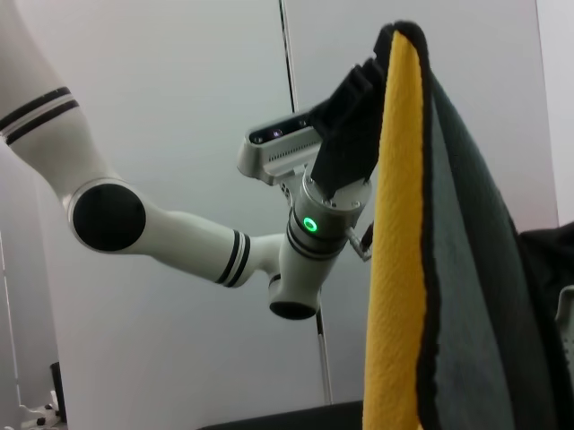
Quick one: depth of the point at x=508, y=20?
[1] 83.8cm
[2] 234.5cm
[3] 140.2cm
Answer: 1
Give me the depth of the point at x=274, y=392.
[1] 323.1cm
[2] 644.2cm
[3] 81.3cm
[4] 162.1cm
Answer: 3
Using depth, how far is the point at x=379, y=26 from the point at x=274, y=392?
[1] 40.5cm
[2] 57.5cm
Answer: 2
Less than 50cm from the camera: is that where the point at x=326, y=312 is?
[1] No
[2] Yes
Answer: 1
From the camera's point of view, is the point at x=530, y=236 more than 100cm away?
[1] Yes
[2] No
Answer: 2
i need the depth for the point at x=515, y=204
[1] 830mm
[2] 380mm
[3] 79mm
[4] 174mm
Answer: 1
